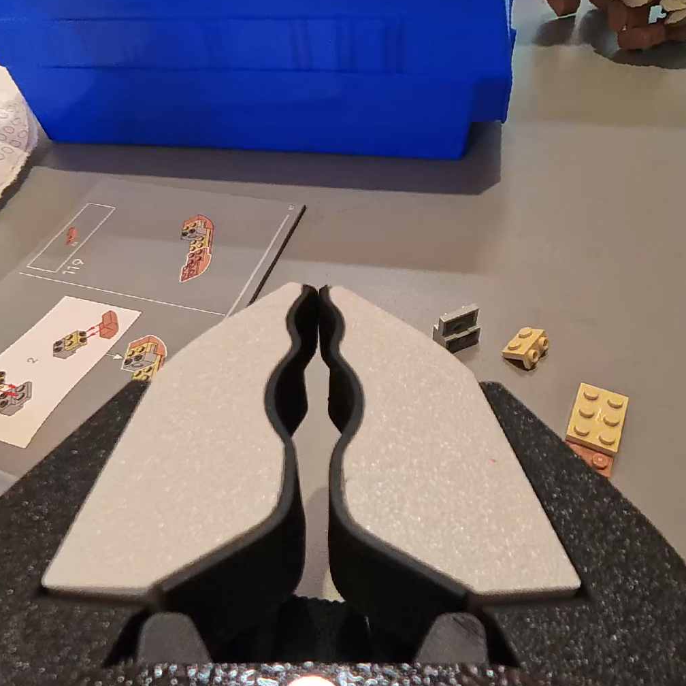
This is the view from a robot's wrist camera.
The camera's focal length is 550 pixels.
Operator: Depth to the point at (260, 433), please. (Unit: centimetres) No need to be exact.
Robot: Approximately 8 centimetres.
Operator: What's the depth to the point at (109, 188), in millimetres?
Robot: Approximately 310 millimetres.
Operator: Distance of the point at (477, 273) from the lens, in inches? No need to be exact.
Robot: Approximately 10 inches.
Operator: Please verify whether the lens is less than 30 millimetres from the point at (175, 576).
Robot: No.
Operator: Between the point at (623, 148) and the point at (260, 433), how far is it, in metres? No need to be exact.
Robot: Approximately 0.31 metres.
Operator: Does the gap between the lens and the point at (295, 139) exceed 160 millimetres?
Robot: Yes.
